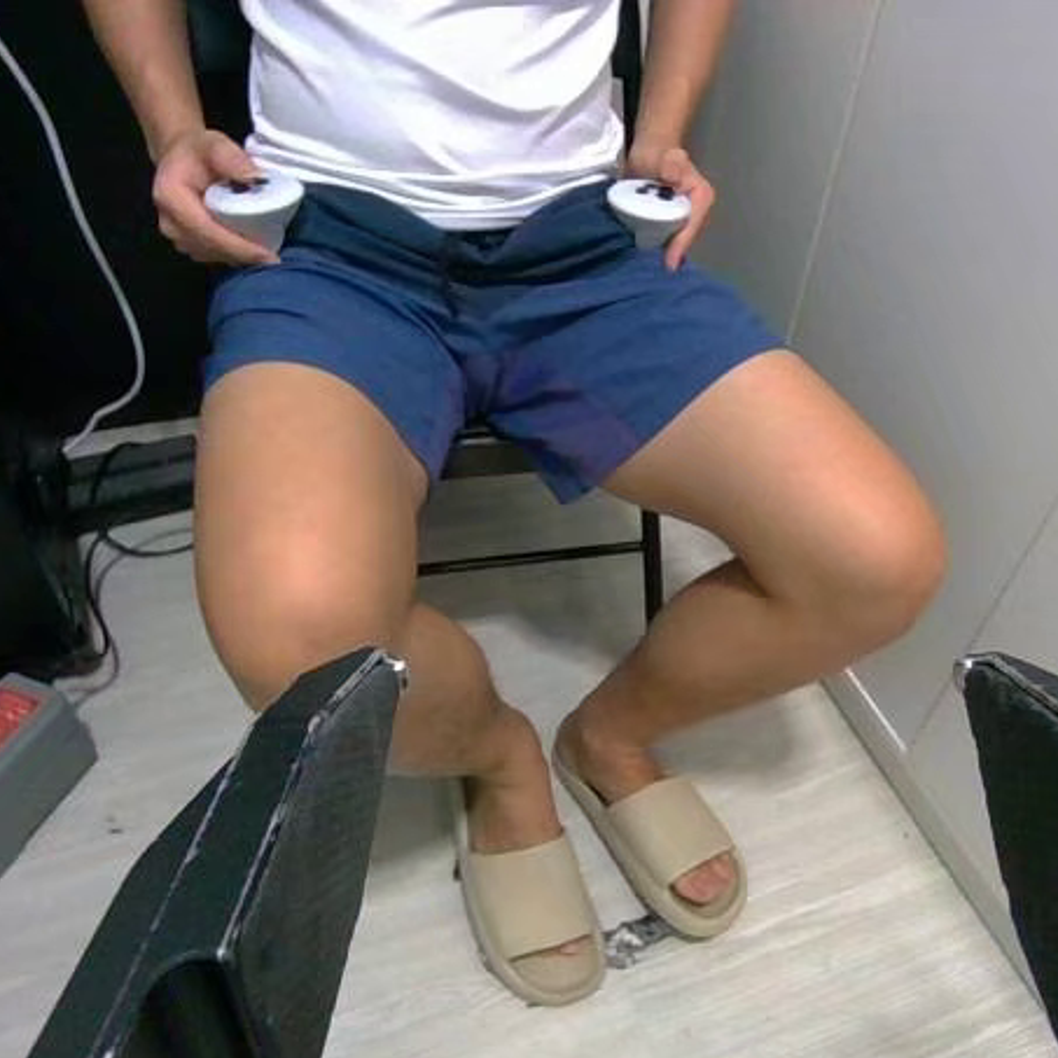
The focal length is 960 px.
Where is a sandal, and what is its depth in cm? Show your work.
Position in the image: (526, 898)
Edges: (464, 908), (577, 870)
Apparent size = √((577 − 464)² + (908 − 870)²) = 119 px
True size ≈ 10.4 cm
Distance from the camera = focal length × true size / apparent size = 960 × 10.4 / 119 = 83.9 cm
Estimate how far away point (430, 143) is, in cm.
69.6
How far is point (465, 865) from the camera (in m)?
0.856
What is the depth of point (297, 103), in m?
0.707
